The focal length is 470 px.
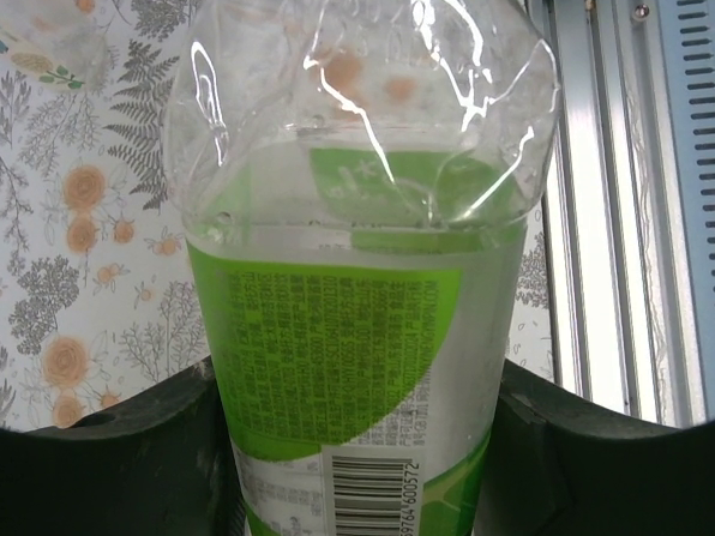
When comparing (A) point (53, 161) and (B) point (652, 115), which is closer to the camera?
(B) point (652, 115)

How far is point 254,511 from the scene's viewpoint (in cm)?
9.1

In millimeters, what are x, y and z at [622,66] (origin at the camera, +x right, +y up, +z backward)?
(194, 148, -344)

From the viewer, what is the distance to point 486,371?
0.246ft

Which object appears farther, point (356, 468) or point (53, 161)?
point (53, 161)

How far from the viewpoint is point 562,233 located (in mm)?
334

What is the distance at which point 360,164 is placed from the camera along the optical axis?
2.48 inches

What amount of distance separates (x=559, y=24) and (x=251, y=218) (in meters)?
0.381

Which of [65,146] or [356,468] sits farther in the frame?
[65,146]

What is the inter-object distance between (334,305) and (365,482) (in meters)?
0.034

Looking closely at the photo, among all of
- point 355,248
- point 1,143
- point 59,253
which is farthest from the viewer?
point 1,143

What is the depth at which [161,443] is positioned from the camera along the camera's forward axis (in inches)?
2.67

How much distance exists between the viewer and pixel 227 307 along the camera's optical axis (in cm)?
6.9

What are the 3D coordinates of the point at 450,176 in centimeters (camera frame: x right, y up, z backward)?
(1.3, 1.2, -6.4)

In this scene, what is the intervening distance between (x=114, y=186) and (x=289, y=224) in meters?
0.392

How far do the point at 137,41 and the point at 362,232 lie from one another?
17.60 inches

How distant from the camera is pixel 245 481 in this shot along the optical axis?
0.088 metres

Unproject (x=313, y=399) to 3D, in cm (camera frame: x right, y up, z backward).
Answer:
(-0.7, -2.0, -7.2)

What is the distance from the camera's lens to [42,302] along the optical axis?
0.390m

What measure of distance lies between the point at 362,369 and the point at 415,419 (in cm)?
1.2

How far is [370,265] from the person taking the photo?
0.062 m

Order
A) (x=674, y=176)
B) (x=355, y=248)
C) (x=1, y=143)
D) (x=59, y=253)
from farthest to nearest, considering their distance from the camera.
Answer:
(x=1, y=143)
(x=59, y=253)
(x=674, y=176)
(x=355, y=248)

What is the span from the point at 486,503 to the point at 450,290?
56 millimetres
